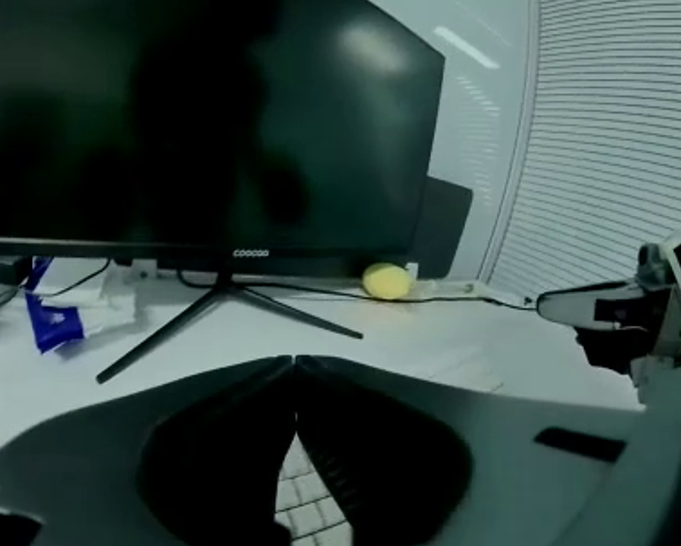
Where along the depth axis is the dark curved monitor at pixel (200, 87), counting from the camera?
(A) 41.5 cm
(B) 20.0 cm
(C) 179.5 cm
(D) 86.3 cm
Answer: B
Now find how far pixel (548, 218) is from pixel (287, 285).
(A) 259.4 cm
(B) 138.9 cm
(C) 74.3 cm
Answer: C
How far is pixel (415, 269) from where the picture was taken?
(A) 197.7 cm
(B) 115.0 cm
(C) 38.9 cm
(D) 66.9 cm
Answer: D
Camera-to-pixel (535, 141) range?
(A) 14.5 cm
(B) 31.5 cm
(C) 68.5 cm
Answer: C
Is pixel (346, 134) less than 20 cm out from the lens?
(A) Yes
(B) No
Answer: B
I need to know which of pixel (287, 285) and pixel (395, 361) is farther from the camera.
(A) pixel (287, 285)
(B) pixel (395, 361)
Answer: A
